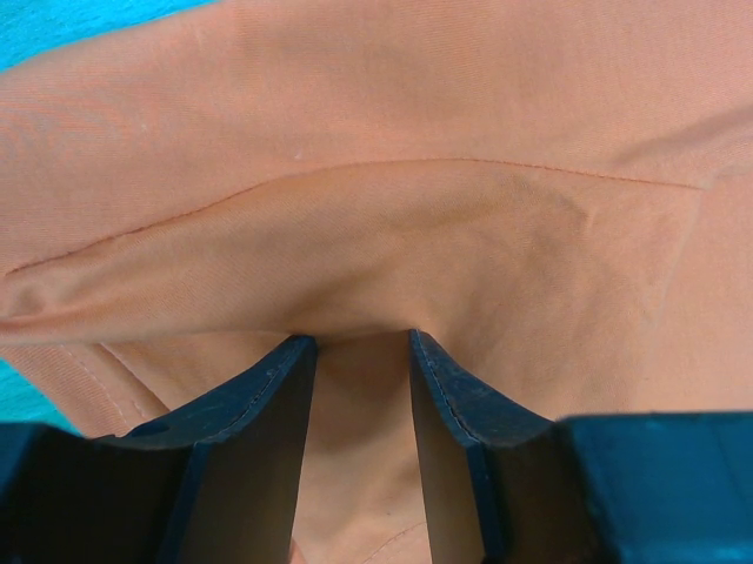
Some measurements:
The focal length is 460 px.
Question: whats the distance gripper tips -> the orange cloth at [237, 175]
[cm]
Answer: About 6.2 centimetres.

